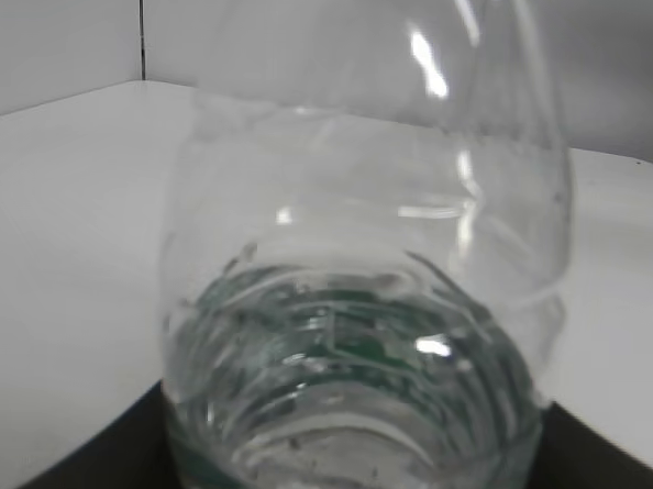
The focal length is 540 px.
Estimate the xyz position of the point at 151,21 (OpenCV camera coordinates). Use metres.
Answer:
(-0.195, -0.249, 0.600)

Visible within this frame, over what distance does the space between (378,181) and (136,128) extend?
221 mm

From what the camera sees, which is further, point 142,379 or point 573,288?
point 573,288

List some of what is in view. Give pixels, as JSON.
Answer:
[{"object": "bottle", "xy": [354, 310]}]

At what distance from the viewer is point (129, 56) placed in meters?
0.604

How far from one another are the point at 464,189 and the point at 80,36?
398mm

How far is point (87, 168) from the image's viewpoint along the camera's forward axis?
375 mm

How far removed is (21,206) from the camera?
1.033ft

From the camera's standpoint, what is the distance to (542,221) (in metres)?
0.363

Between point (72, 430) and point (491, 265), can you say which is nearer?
point (72, 430)

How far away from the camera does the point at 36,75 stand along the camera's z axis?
0.487 meters

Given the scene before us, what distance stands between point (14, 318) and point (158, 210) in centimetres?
11.8

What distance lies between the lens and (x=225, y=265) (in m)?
0.278

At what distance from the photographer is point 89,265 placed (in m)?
0.267

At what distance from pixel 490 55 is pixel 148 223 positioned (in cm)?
34.3

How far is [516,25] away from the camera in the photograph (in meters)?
0.477

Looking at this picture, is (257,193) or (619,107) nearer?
(257,193)

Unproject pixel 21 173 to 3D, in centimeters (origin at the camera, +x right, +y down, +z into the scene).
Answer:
(-20.0, -4.7, 35.7)
